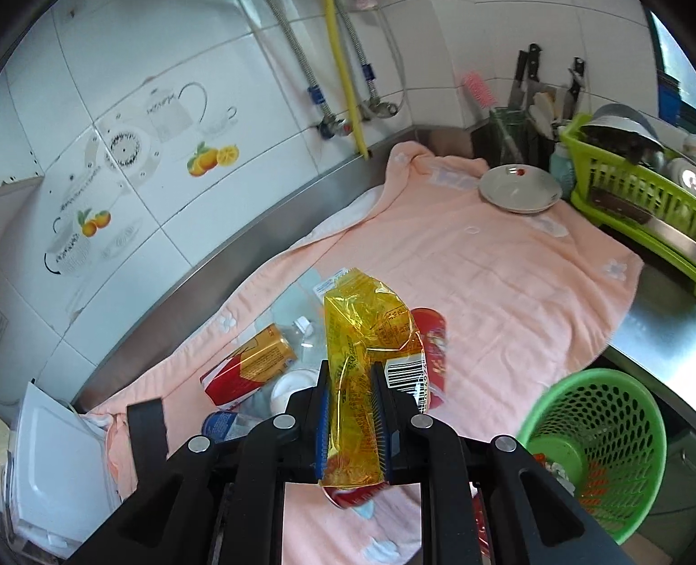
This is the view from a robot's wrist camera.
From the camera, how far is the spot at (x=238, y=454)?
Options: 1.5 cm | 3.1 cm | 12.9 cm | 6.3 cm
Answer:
6.3 cm
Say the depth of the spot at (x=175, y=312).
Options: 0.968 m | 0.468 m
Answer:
0.468 m
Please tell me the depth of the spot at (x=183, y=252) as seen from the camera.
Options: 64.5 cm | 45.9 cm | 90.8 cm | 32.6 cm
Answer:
45.9 cm
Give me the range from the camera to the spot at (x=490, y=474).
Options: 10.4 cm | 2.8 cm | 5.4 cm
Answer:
5.4 cm
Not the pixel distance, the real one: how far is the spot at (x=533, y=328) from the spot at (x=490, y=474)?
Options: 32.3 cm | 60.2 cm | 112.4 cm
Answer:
32.3 cm
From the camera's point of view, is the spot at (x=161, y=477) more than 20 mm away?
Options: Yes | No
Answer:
Yes
